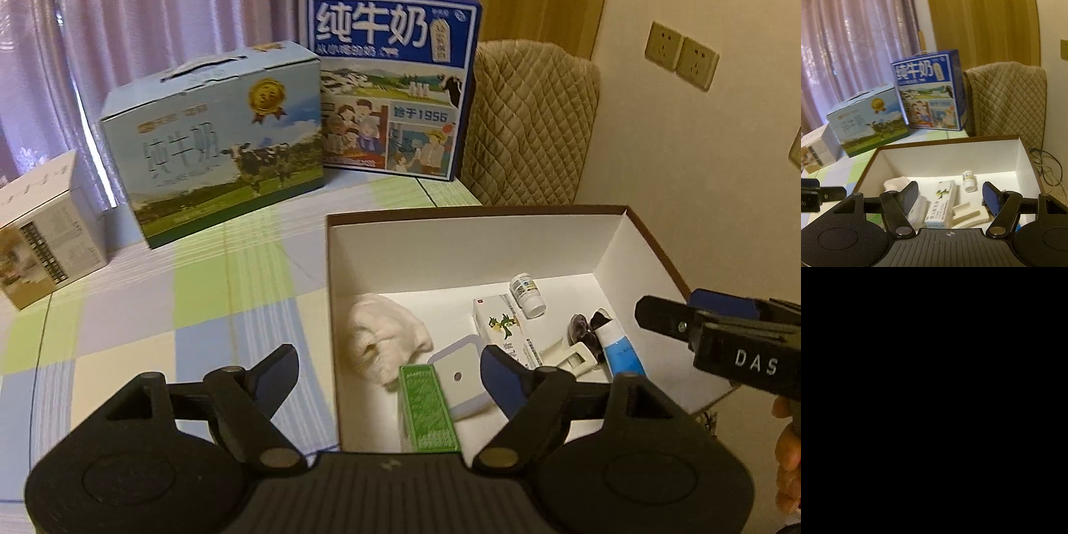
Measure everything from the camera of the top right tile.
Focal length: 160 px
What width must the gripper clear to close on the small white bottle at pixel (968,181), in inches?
About 1.2 inches.
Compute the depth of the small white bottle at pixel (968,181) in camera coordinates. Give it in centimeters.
About 36.5 centimeters.
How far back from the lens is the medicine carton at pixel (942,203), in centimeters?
About 30.3 centimeters.
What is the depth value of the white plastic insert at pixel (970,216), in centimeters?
About 29.7 centimeters.
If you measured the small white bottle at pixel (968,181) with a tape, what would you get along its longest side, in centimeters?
About 5.3 centimeters.
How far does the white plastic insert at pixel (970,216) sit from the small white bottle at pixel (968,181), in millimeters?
About 91 millimeters.
